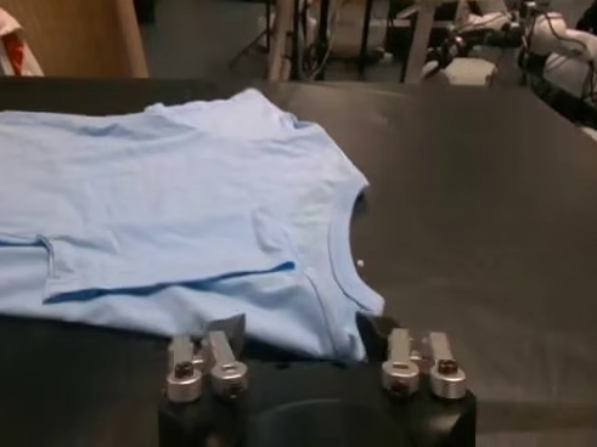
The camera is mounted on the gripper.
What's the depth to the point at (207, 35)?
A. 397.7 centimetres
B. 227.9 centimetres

A.

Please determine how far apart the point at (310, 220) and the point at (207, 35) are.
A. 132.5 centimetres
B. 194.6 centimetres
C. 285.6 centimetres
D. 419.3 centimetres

D.

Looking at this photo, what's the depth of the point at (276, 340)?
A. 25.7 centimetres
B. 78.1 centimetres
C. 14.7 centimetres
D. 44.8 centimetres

A.

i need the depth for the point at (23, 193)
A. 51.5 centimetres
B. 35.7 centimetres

B.

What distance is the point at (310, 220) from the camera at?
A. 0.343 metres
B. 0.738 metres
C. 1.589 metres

A.

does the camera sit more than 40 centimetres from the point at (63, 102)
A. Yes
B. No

A.

